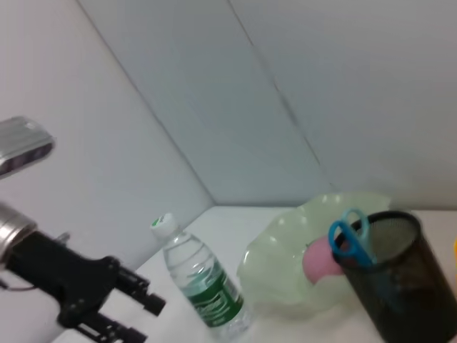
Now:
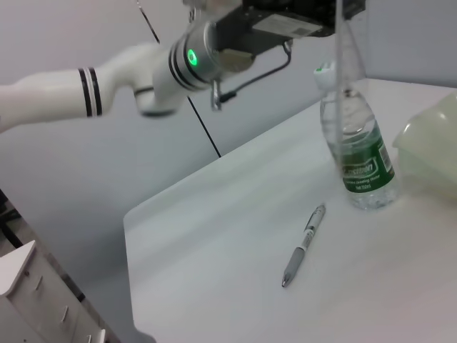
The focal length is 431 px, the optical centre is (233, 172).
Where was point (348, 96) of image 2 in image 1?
[183, 240]
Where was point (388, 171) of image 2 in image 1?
[236, 300]
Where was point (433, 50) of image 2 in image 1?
[259, 178]
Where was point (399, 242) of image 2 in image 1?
out of view
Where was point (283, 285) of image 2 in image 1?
out of view
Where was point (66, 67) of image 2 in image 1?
out of view
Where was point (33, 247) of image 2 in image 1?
out of view
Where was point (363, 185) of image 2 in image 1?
[219, 319]
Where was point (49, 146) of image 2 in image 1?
out of view
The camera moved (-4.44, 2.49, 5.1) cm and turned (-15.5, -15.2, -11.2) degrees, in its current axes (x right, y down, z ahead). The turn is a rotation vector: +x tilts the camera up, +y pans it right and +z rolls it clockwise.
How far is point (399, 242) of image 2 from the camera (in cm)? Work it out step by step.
Match in image 1: out of view, so can't triangulate
Estimated depth ≈ 45.0 cm
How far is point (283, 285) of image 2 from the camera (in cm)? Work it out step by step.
Match in image 1: out of view, so can't triangulate
Estimated depth ≈ 46.6 cm
